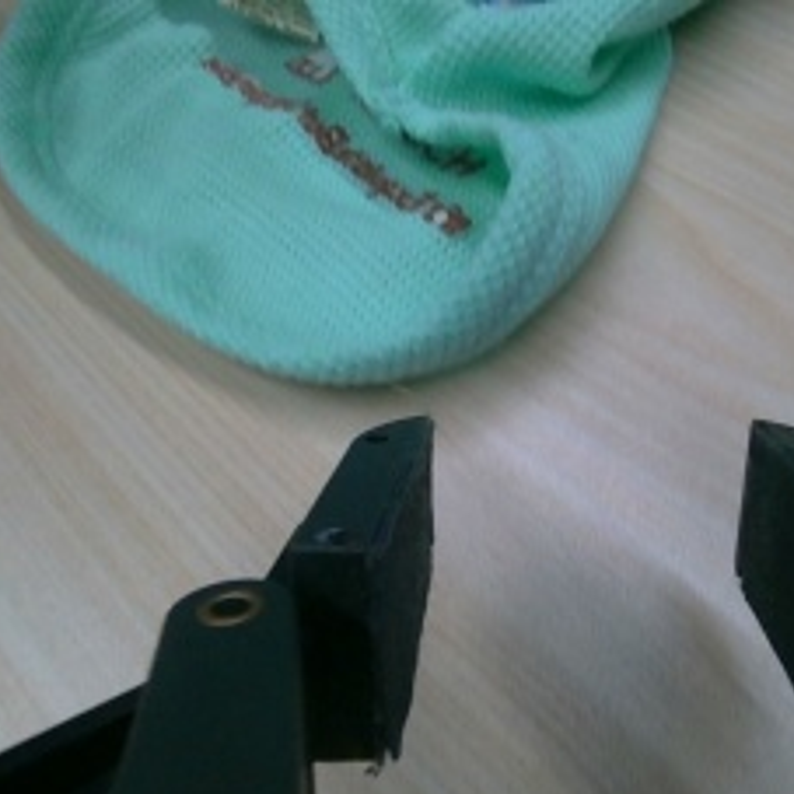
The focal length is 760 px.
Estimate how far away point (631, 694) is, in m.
0.115
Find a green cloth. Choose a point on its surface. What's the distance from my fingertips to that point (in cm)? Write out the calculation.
Where the fingertips would meet: at (572, 477), depth ≈ 11.2 cm
Green cloth: at (348, 197), depth ≈ 16.7 cm
Forward = object depth - fingertip depth = 16.7 - 11.2 = 5.5 cm
Right of the fingertips ≈ -4.5 cm
Down from the fingertips ≈ -5.8 cm
Straight-line distance = √(forward² + right² + down²) = √(5.5² + (-4.5)² + (-5.8)²) = 9.2 cm
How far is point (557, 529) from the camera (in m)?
0.129
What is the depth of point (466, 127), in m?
0.162
